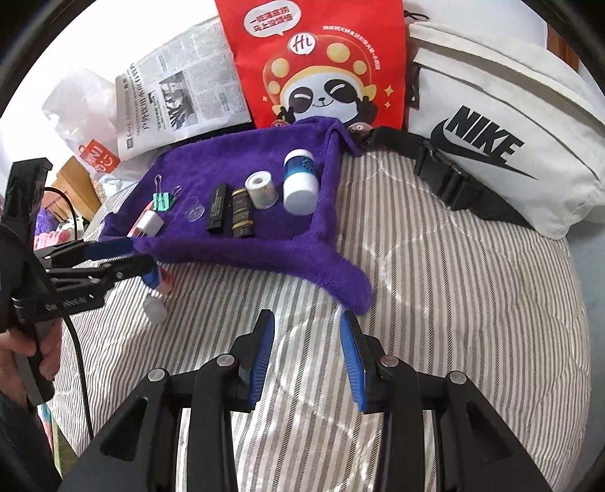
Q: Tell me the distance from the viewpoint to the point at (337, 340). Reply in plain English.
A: From the lens, the point at (337, 340) is about 166 mm away.
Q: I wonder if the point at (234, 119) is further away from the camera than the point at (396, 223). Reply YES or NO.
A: YES.
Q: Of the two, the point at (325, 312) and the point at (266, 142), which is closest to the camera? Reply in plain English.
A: Between the point at (325, 312) and the point at (266, 142), the lens is nearest to the point at (325, 312).
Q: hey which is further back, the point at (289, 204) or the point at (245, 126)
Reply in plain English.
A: Between the point at (289, 204) and the point at (245, 126), the one lying at greater depth is the point at (245, 126).
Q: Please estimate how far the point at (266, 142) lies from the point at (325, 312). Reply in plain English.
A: As the crow flies, the point at (266, 142) to the point at (325, 312) is 257 mm.
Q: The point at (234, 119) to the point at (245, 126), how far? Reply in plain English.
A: The point at (234, 119) and the point at (245, 126) sit about 25 mm from each other.
